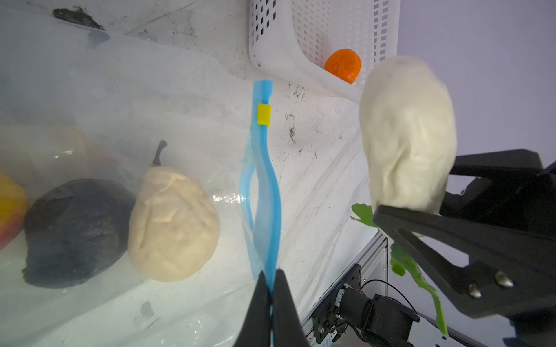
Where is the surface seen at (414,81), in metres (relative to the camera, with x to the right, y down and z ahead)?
(0.069, -0.041, 0.096)

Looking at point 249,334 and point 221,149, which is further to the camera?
point 221,149

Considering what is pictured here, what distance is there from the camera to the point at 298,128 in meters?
0.332

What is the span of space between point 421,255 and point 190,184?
0.173 m

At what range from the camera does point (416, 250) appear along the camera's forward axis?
13.1 cm

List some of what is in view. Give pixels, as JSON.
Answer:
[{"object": "zipper", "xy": [266, 180]}]

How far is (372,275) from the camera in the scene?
1.968 ft

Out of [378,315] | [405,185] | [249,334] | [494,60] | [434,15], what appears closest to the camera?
[249,334]

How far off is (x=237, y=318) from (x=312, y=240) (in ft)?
0.580

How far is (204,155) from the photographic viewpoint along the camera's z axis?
0.743 feet

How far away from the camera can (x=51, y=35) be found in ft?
0.471

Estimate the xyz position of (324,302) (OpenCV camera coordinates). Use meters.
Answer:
(0.109, 0.263, 0.416)

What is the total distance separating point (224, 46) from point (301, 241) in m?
0.307

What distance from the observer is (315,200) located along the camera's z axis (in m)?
0.378

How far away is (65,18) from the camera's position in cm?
14.8

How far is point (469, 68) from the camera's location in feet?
1.451

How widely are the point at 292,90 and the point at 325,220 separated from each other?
248mm

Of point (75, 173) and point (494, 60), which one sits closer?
point (75, 173)
